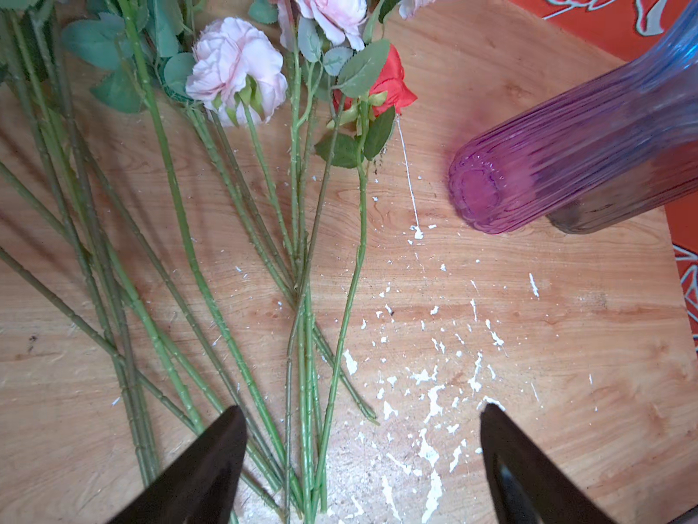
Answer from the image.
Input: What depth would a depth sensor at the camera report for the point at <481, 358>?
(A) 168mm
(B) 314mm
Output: B
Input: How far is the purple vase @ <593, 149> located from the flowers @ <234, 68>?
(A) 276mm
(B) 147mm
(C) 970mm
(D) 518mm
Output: A
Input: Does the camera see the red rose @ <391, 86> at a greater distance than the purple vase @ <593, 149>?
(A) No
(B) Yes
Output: B
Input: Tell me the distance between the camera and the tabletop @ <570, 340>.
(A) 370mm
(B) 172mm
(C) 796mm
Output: A
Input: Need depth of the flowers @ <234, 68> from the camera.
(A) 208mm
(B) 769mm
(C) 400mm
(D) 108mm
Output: A
